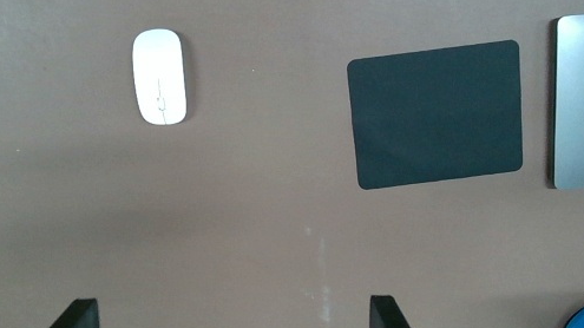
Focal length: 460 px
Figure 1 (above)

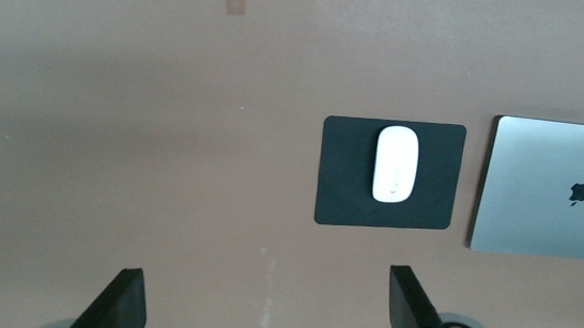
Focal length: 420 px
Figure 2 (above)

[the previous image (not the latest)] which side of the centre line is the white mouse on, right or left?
left
